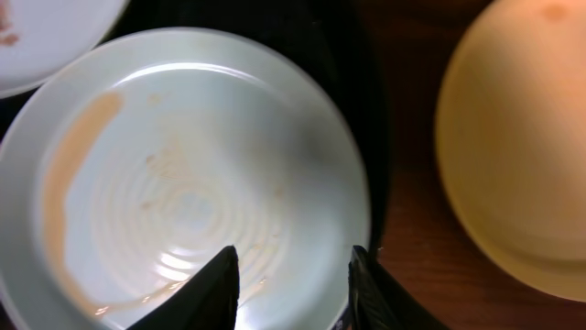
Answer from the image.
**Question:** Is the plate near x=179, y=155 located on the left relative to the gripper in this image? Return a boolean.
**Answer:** True

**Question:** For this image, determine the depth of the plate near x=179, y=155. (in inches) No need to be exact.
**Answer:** Around 7 in.

